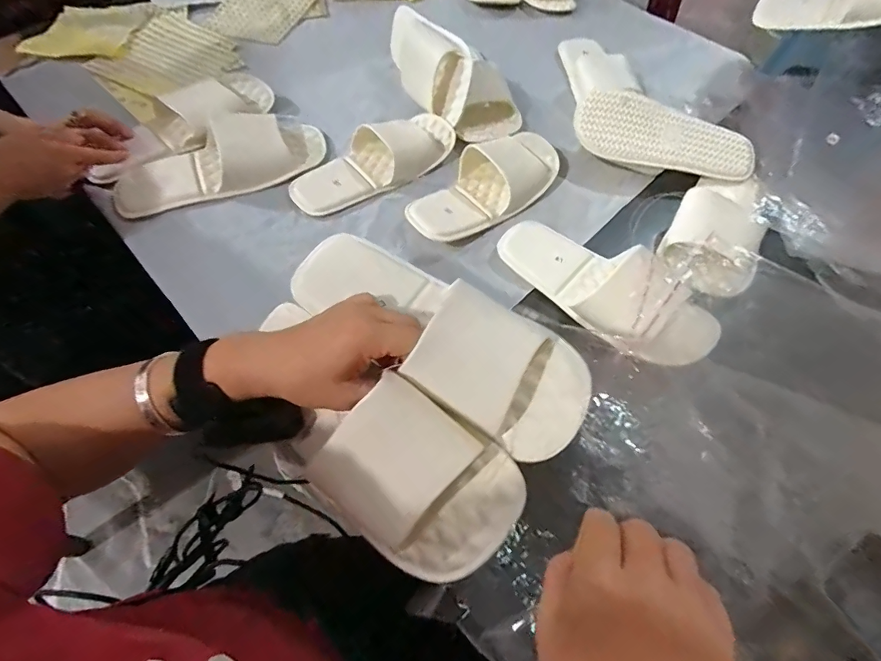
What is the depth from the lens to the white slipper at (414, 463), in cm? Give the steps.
Opposite edges: (318, 410), (492, 555)
Physical size across the line of sight ≈ 16.9 cm
Size in the image = sqrt((492 - 318)^2 + (555 - 410)^2) = 226 px
Focal length ≈ 440 px
Distance = focal length * physical size / size in the image = 440 * 16.9 / 226 = 32.9 cm
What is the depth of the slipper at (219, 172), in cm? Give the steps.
Opposite edges: (113, 187), (325, 137)
Physical size across the line of sight ≈ 28.0 cm
Size in the image = sqrt((325 - 113)^2 + (187 - 137)^2) = 218 px
Distance = focal length * physical size / size in the image = 440 * 28.0 / 218 = 56.5 cm
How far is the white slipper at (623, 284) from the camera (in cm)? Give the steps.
Opposite edges: (526, 221), (700, 360)
Physical size across the line of sight ≈ 23.7 cm
Size in the image = sqrt((700 - 526)^2 + (360 - 221)^2) = 223 px
Distance = focal length * physical size / size in the image = 440 * 23.7 / 223 = 46.8 cm
